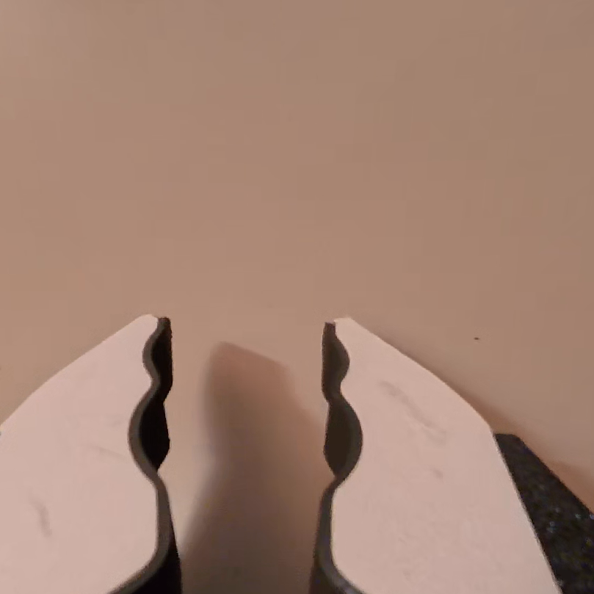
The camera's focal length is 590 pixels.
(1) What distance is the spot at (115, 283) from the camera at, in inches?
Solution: Approx. 7.0 in
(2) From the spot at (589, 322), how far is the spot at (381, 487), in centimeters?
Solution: Approx. 8.8 cm
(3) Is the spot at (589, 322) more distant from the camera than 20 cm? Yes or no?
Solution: No
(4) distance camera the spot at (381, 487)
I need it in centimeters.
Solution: Approx. 8.0 cm
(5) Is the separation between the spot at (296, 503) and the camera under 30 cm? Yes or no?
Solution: Yes
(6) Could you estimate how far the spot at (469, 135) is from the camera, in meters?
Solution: Approx. 0.173 m
